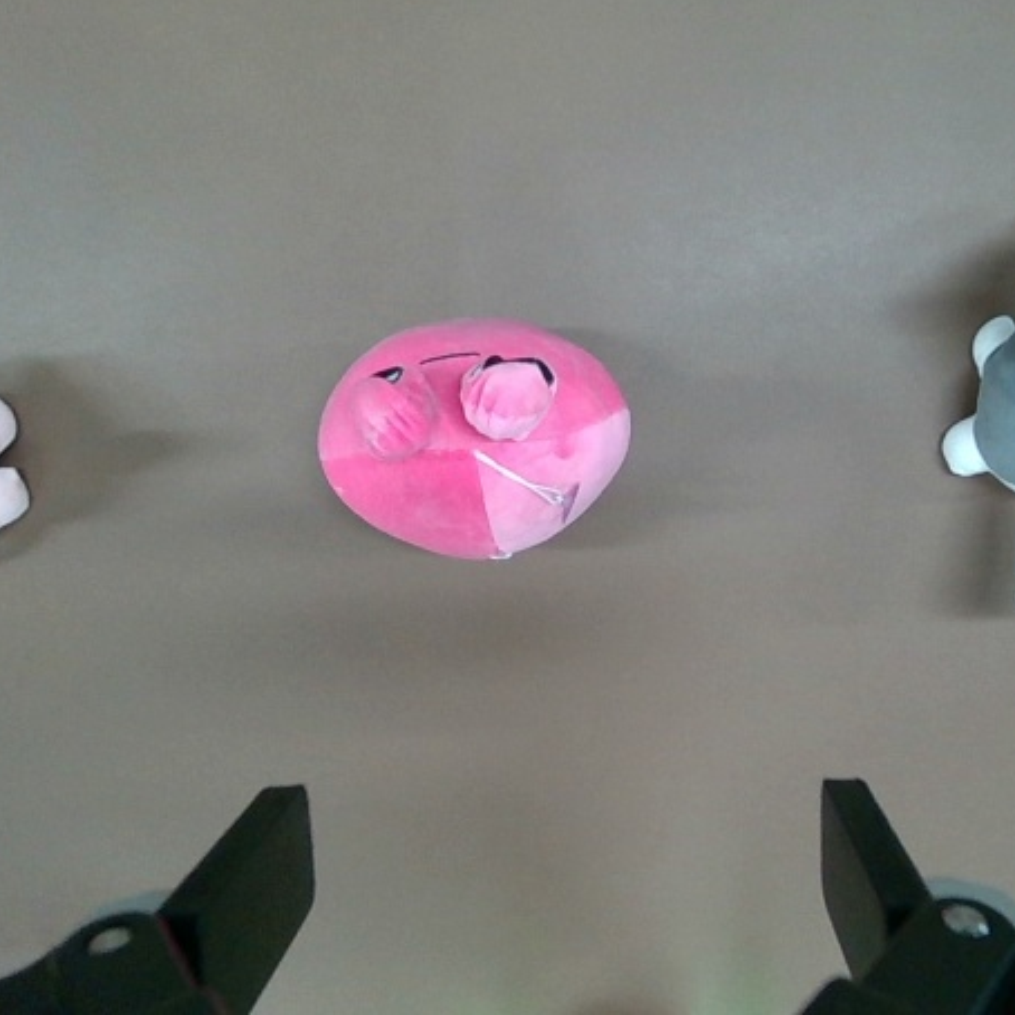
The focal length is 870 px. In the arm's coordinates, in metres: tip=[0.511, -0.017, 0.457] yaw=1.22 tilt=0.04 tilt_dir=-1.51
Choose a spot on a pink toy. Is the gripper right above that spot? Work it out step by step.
Pink toy: at (472, 432)
Going straight down, the gripper lands at: (626, 481)
Error right in the image ~ -0.078 m
Error up in the image ~ 0.047 m
Image right, in the arm's axes = (cos(yaw), sin(yaw)) = (cos(1.22), sin(1.22)) = (0.344, 0.939)
Image up, in the arm's axes = (-sin(yaw), cos(yaw)) = (-0.939, 0.344)
Move = error right * image right + error up * image up = -0.078 * (0.344, 0.939) + 0.047 * (-0.939, 0.344) = (-0.071, -0.057) m
Target = tip + move = (0.511, -0.017) + (-0.071, -0.057) = (0.440, -0.074) m
Distance to move = sqrt((-0.071)**2 + (-0.057)**2) = 0.091 m
Lined up (within 0.02 m)? 0.091 >= 0.02, so no
